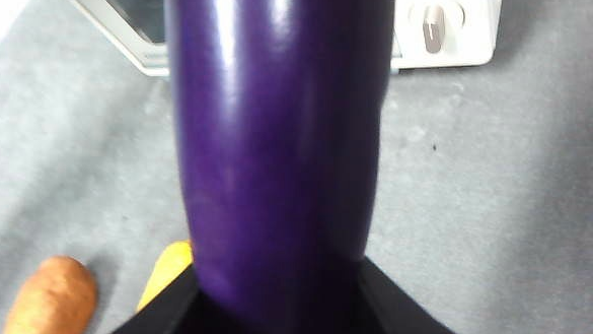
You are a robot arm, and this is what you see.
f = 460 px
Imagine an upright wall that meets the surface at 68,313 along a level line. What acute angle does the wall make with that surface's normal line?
around 85 deg

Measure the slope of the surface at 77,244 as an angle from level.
around 0 deg

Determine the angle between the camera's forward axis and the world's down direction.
around 37 deg

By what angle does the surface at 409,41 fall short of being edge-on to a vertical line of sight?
around 3 deg

